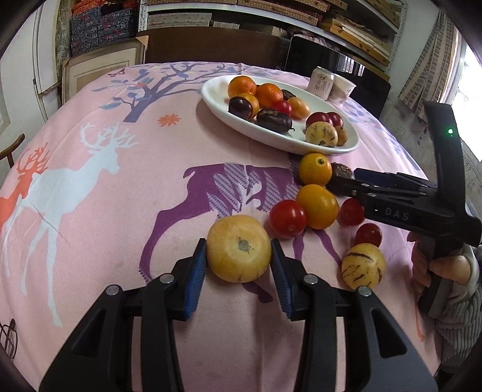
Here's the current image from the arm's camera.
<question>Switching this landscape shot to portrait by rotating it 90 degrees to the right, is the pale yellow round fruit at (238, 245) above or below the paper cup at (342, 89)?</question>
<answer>Above</answer>
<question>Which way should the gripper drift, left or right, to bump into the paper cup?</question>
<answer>Right</answer>
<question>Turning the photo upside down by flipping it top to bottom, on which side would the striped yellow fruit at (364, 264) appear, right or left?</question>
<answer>Right</answer>
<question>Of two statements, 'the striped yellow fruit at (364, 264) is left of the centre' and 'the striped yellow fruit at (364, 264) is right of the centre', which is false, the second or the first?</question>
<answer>The first</answer>
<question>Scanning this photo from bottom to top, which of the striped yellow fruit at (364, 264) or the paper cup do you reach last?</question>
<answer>The paper cup</answer>
